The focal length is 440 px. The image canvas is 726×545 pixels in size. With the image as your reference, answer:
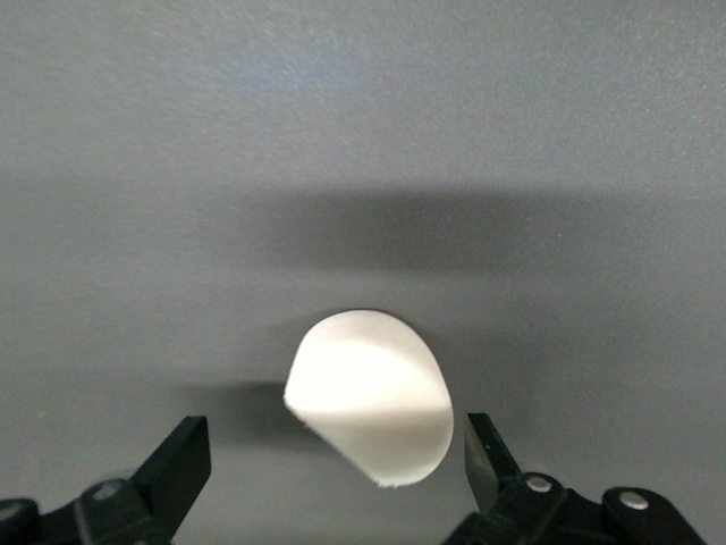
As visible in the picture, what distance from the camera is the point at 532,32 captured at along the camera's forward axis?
0.140m

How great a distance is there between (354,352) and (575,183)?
9.8 cm

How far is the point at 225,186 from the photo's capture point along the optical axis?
15.5 centimetres

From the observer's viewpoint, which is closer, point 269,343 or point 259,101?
point 259,101

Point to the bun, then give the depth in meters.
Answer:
[370,395], 0.152 meters

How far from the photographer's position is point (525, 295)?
167 mm

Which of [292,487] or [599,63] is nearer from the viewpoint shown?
[599,63]

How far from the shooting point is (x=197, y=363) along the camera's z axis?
177mm

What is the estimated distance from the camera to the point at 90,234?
0.527 ft

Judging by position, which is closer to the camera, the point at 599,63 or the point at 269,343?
the point at 599,63

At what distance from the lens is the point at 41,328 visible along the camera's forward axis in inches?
6.78

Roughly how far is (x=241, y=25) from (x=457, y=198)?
91 millimetres

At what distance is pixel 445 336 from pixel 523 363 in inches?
1.35

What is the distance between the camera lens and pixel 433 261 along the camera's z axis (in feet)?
0.537

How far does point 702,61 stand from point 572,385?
0.402ft

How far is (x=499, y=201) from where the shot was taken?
0.156 m

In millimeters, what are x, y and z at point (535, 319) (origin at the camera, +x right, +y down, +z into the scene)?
(66, 16, 170)

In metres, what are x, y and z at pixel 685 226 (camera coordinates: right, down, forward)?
(0.116, -0.019, 0.159)
